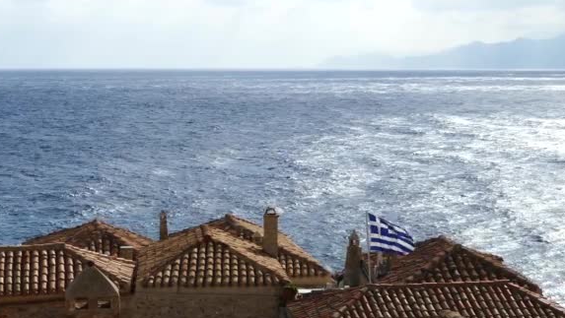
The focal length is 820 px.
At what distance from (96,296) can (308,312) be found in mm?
6020

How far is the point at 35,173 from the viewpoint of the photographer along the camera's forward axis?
247 ft

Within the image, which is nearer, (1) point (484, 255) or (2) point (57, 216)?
(1) point (484, 255)

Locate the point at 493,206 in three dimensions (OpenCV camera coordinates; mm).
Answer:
(15001, 3365, 58257)

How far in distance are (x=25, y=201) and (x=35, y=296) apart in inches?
1776

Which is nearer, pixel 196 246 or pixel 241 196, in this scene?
pixel 196 246

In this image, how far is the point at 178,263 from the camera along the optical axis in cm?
2056

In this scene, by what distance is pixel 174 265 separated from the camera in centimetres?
2042

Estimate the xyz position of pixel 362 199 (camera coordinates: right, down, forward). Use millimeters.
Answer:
(5903, 2988, 60620)

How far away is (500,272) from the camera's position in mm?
21745

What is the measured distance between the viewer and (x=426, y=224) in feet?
172

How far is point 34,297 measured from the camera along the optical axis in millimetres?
18947

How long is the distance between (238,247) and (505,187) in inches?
1878

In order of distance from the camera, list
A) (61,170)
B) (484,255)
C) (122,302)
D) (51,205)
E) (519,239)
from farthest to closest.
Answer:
(61,170) → (51,205) → (519,239) → (484,255) → (122,302)

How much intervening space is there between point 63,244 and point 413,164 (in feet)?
196

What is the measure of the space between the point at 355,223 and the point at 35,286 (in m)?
35.4

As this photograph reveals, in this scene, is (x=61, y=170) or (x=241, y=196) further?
(x=61, y=170)

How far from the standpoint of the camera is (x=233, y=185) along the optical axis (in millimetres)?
67269

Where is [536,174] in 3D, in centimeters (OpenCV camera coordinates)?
(2240, 139, 7213)

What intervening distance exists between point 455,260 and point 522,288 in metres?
2.51

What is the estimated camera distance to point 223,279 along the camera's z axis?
1983 centimetres

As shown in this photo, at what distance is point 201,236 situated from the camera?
22040mm

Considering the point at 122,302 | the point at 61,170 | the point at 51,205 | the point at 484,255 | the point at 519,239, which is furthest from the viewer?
the point at 61,170
